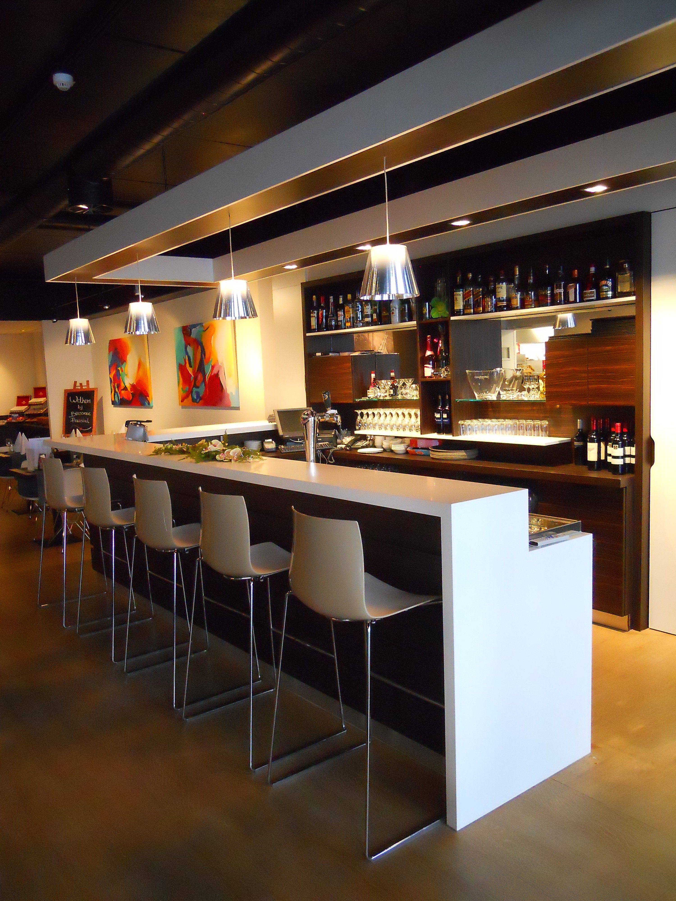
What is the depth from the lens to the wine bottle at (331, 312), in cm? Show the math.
Edges: (331, 295), (331, 330)
Physical span parallel to the image plane: about 31.2 cm
Span in pixels = 330 - 295 = 35 px
Focal length: about 730 px
Depth = focal length * physical span / span in pixels = 730 * 31.2 / 35 = 650.7 cm
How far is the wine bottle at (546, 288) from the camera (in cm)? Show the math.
Edges: (545, 264), (545, 306)
Physical span parallel to the image plane: about 26.7 cm
Span in pixels = 306 - 264 = 42 px
Depth = focal length * physical span / span in pixels = 730 * 26.7 / 42 = 464.1 cm
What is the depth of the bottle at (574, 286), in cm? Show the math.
Edges: (573, 269), (575, 302)
Physical span parallel to the image plane: about 21.1 cm
Span in pixels = sqrt((575 - 573)^2 + (302 - 269)^2) = 33 px
Depth = focal length * physical span / span in pixels = 730 * 21.1 / 33 = 466.8 cm
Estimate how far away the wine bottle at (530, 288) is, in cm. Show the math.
Edges: (530, 268), (530, 308)
Physical span parallel to the image plane: about 26.2 cm
Span in pixels = 308 - 268 = 40 px
Depth = focal length * physical span / span in pixels = 730 * 26.2 / 40 = 478.1 cm
